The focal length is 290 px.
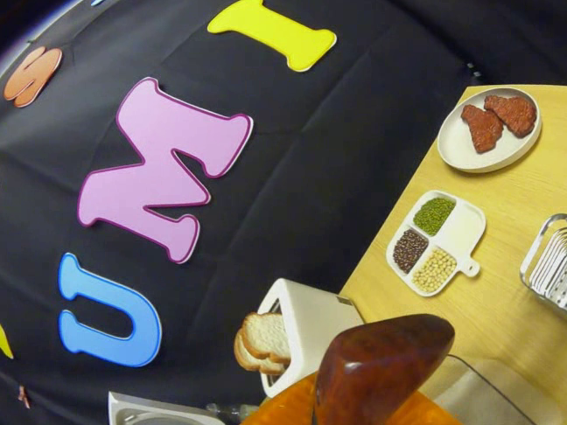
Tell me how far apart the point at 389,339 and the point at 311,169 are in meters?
0.559

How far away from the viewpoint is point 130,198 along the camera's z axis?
54.6 centimetres

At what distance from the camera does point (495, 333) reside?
21.5cm

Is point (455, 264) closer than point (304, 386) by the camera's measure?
No

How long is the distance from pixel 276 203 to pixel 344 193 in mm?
155

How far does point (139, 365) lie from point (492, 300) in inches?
31.04

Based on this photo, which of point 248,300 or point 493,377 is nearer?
point 493,377

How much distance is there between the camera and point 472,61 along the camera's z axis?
1.928 feet

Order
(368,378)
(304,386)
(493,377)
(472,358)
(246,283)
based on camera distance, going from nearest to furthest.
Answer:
(368,378) < (304,386) < (493,377) < (472,358) < (246,283)

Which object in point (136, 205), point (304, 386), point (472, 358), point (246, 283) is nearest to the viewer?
point (304, 386)

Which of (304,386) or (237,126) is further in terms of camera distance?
(237,126)

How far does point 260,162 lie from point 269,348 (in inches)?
16.00

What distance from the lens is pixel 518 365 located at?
0.165 m

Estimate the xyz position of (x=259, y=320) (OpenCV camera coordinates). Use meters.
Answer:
(-0.040, 0.173, 0.375)

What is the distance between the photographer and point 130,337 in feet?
1.852

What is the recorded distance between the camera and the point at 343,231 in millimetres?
637

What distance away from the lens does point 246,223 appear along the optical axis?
0.599 meters

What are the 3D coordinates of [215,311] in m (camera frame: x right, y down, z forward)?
(-0.171, 0.259, 0.620)

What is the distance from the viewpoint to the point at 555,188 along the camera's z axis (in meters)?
0.217

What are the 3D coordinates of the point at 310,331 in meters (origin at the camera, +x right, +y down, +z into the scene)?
(0.030, 0.179, 0.341)

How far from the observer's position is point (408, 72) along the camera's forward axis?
23.15 inches

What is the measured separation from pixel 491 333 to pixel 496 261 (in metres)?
0.104

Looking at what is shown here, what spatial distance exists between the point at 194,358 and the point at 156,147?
1.885ft
